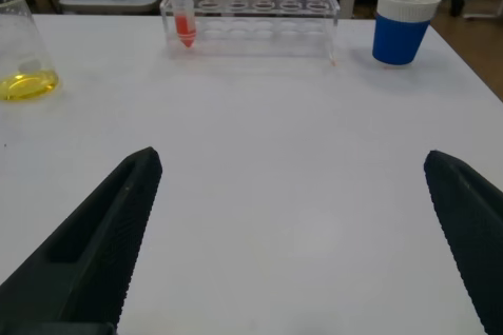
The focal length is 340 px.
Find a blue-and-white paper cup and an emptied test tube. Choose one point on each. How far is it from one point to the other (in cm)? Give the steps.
Blue-and-white paper cup: pixel (394, 51), depth ≈ 46.0 cm
Emptied test tube: pixel (184, 10), depth ≈ 45.5 cm
Gap across the image ≈ 28.9 cm
Depth gap = 46.0 - 45.5 = 0.5 cm
Straight-line distance = sqrt(gap across the image^2 + depth gap^2) = sqrt(28.9^2 + 0.5^2) = 28.9 cm
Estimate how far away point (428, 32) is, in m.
0.58
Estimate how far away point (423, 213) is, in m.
0.29
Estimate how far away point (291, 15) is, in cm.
48.5
